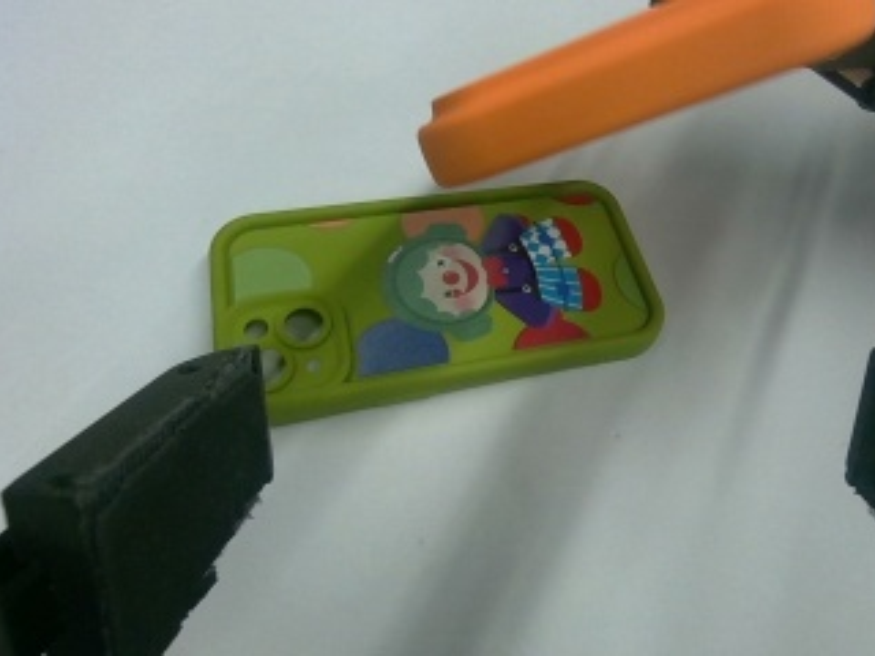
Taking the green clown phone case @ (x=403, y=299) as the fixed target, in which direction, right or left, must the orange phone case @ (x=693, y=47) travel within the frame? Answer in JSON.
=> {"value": "left"}
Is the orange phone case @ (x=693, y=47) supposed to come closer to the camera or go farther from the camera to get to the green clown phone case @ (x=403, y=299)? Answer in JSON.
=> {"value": "farther"}
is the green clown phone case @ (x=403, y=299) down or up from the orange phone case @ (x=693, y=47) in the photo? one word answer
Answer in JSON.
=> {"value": "down"}
